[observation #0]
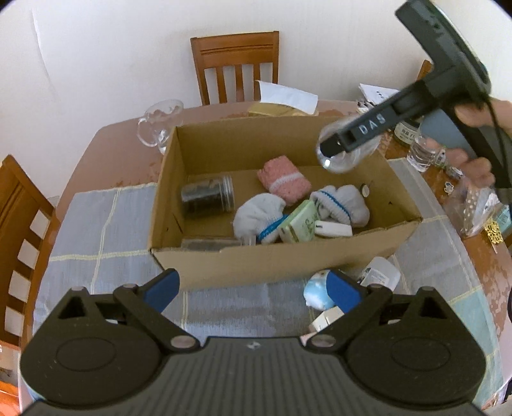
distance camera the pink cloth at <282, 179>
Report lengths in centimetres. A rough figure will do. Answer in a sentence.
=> The camera is 35 centimetres from the pink cloth at <282, 179>.
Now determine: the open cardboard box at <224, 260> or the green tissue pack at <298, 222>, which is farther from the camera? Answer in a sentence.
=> The green tissue pack lies farther out.
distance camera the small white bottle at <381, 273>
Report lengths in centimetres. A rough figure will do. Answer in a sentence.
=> The camera is 22 centimetres from the small white bottle at <381, 273>.
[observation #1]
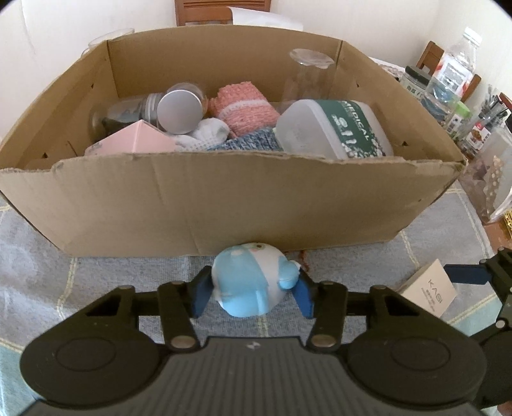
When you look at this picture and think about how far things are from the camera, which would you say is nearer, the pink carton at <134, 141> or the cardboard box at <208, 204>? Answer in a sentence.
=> The nearer one is the cardboard box.
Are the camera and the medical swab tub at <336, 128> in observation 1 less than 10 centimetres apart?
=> no
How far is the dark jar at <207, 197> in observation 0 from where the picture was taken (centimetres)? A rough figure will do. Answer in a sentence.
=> I'd say 32 centimetres.
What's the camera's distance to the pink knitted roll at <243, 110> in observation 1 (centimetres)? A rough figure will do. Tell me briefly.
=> 21 centimetres, roughly.
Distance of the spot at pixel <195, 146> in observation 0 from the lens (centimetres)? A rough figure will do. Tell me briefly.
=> Approximately 35 centimetres.
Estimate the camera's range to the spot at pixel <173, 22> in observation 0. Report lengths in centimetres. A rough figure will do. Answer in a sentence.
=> I'd estimate 69 centimetres.
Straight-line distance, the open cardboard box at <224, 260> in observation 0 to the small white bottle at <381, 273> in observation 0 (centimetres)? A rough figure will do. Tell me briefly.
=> 16 centimetres or so.
